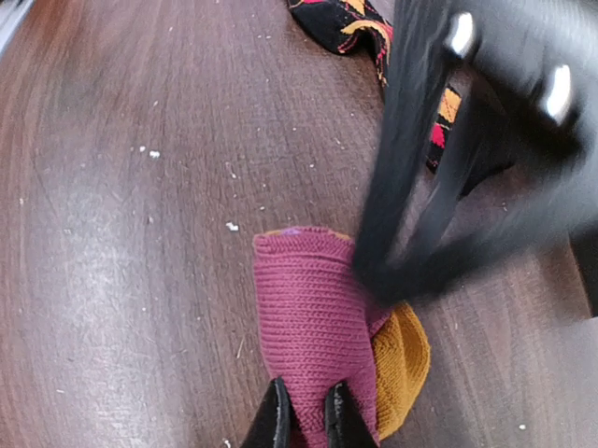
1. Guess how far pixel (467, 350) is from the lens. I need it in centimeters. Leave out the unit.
12.8
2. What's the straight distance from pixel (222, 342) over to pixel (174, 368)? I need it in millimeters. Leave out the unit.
21
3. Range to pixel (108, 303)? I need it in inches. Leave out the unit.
4.0
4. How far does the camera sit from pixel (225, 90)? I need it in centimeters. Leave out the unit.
15.4
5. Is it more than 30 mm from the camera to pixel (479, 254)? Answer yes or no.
yes
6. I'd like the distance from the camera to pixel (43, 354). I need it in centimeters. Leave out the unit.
8.5
